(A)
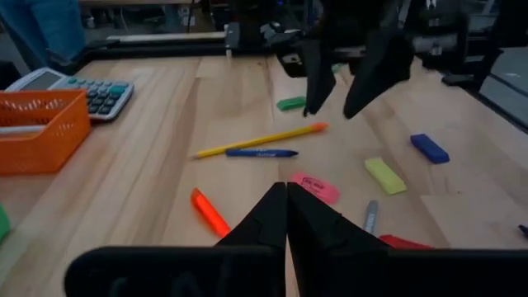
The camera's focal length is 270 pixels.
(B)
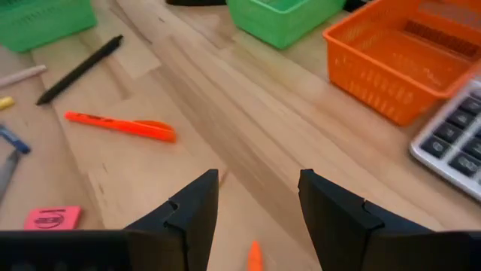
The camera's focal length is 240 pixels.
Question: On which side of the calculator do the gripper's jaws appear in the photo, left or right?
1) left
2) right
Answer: 1

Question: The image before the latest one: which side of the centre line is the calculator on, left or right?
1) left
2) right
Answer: 1

